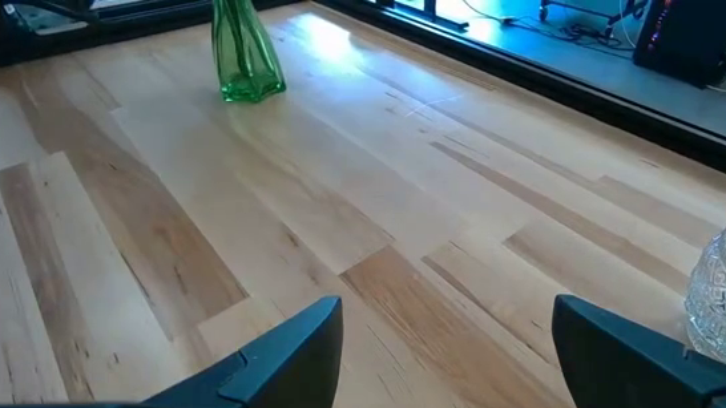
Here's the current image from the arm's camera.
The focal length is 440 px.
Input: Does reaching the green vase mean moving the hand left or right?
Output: left
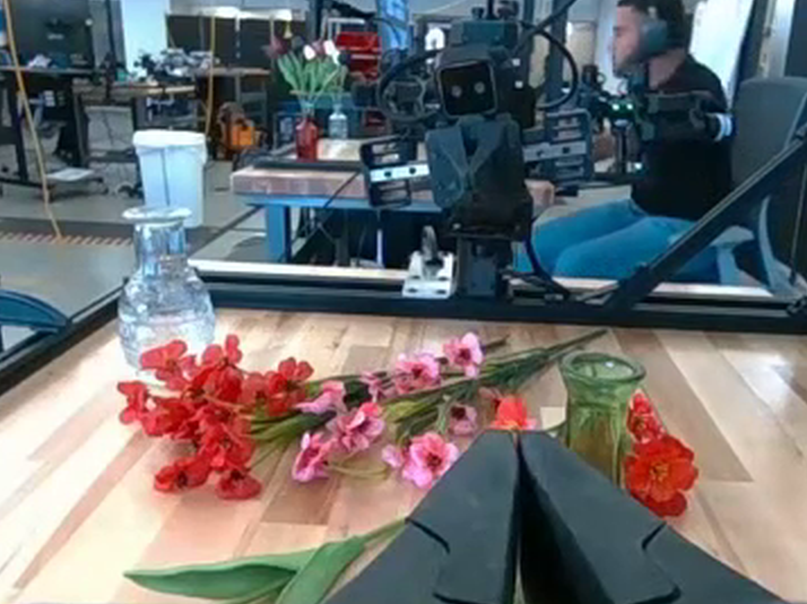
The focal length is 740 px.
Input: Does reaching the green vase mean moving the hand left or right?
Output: right
